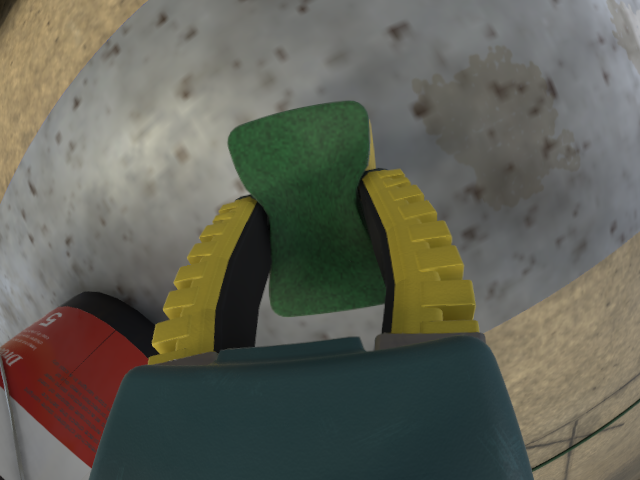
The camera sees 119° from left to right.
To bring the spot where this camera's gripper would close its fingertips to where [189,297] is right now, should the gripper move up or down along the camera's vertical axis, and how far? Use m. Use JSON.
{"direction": "down", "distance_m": 0.029}

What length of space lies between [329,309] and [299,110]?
9.4cm

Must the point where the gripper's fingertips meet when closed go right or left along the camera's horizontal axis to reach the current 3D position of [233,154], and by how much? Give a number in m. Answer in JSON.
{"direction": "left", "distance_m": 0.036}

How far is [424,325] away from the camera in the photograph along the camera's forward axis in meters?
0.062

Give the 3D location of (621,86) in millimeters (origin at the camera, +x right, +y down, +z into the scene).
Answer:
(341, -174, 196)

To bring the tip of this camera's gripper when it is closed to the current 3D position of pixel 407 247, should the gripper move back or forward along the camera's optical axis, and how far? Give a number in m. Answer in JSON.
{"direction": "back", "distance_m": 0.055}

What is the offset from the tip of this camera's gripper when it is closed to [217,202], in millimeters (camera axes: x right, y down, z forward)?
(-97, -24, 145)

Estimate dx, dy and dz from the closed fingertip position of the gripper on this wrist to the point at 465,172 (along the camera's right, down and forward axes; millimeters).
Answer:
(135, -50, 115)

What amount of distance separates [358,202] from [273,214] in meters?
0.037

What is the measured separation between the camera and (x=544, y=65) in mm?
209

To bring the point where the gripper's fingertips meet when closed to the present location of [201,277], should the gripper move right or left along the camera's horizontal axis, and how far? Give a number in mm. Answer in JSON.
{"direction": "left", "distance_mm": 37}

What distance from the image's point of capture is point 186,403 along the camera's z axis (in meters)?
0.047

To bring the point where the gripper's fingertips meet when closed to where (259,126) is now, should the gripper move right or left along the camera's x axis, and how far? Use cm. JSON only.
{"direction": "left", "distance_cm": 2.4}

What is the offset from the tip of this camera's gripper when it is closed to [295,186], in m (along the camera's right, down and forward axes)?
(-0.008, -0.011, -0.008)

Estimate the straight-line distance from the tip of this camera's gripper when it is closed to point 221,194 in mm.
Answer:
172

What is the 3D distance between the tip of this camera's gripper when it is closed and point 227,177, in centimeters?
16.7

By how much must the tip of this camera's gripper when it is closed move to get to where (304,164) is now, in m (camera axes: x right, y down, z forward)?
(-0.004, -0.020, -0.012)

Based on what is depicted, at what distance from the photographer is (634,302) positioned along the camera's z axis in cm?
59.4

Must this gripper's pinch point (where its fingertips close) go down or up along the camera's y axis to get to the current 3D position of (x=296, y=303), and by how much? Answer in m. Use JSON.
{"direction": "down", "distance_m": 0.043}
